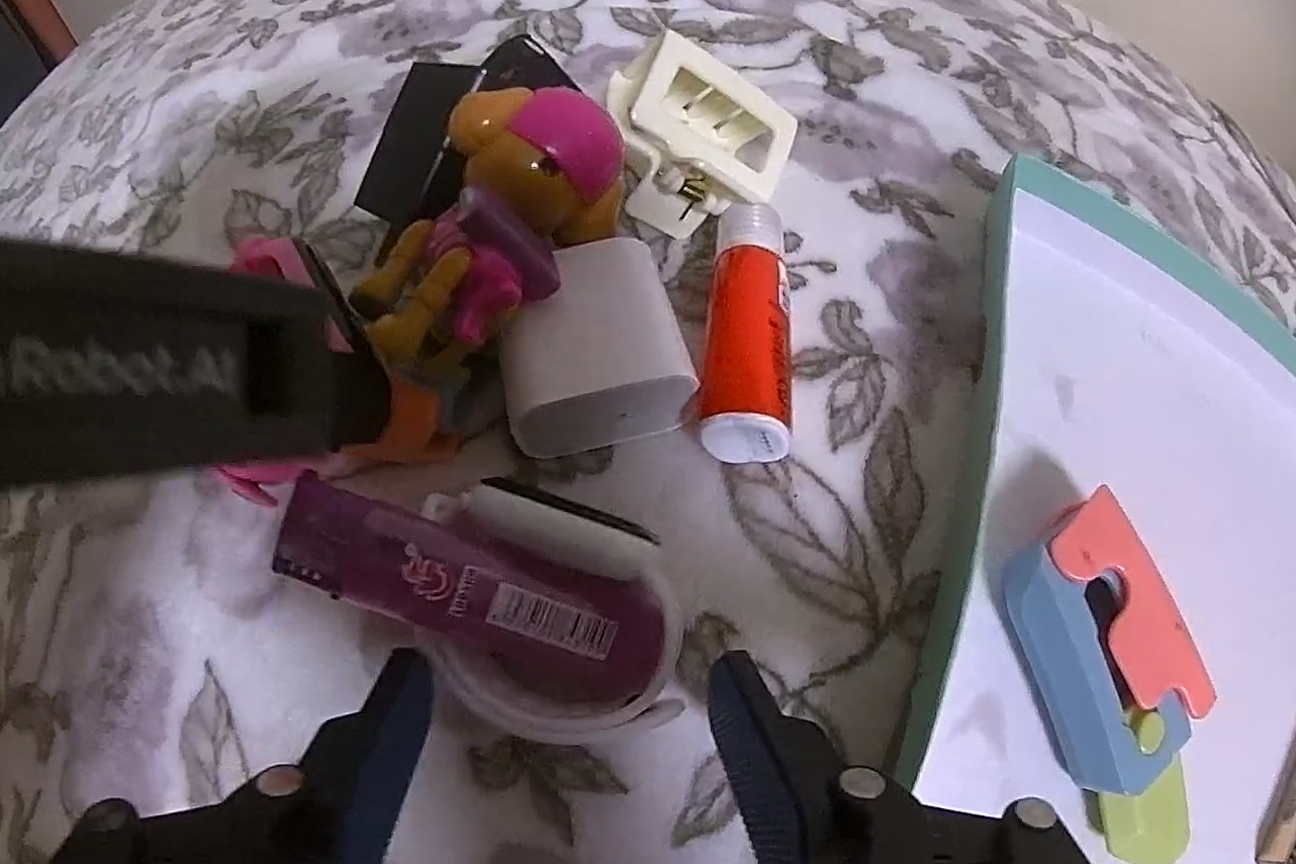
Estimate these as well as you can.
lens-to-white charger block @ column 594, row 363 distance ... 0.128 meters
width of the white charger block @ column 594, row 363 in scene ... 0.040 meters
